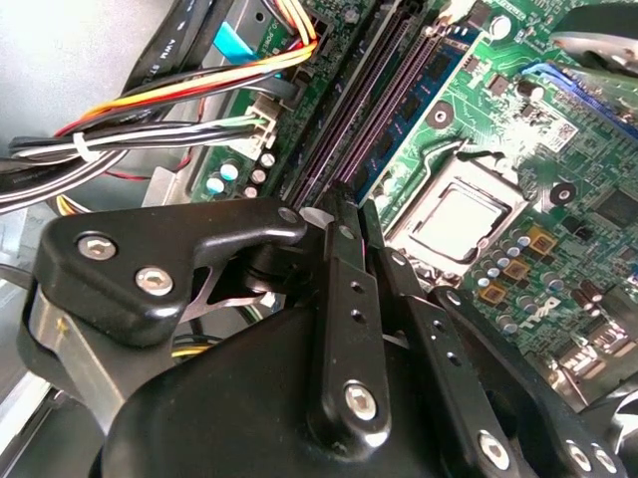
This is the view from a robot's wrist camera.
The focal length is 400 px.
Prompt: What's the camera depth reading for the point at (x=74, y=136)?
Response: Its depth is about 11.9 cm.

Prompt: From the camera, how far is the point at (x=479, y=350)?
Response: The point at (x=479, y=350) sits about 10.5 cm away.

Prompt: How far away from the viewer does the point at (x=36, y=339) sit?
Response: Roughly 8.0 cm.

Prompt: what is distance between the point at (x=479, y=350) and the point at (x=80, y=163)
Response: approx 13.6 cm

